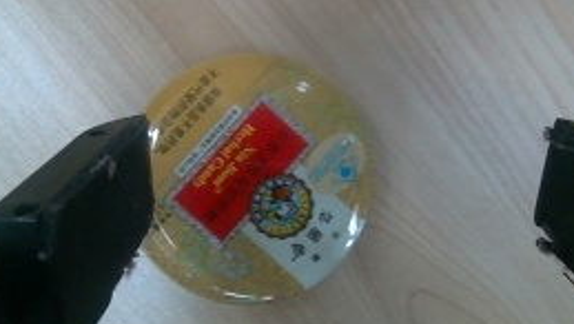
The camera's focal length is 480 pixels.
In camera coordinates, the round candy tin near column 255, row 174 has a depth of 14 centimeters.
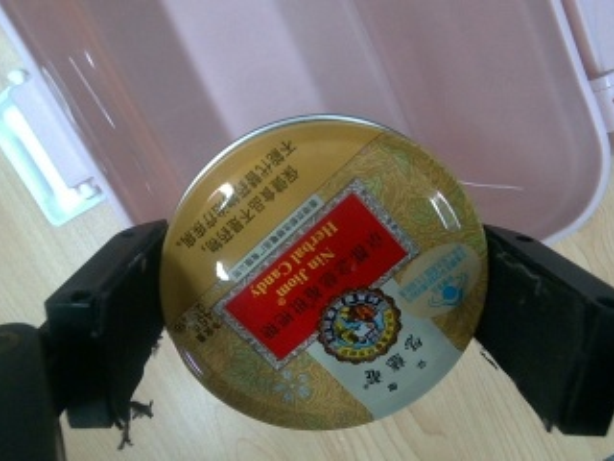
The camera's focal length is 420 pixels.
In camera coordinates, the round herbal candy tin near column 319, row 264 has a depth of 8 centimeters.
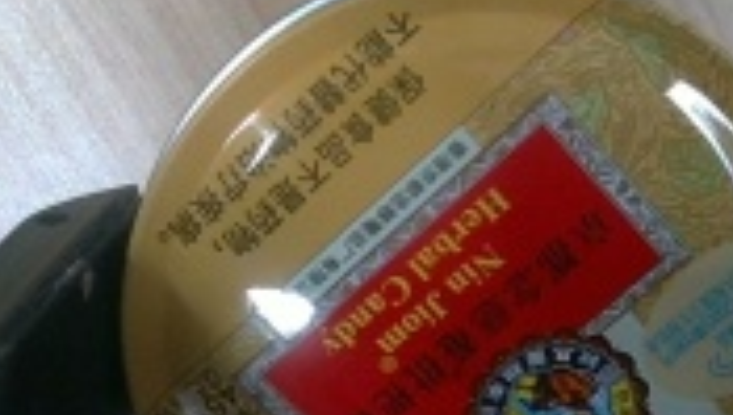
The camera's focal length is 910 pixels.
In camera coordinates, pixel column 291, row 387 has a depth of 8 centimeters.
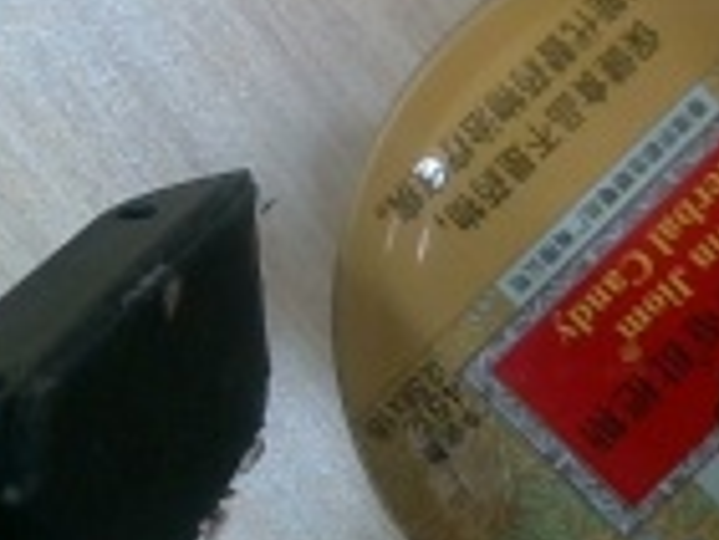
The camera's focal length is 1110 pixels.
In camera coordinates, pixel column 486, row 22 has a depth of 9 centimeters.
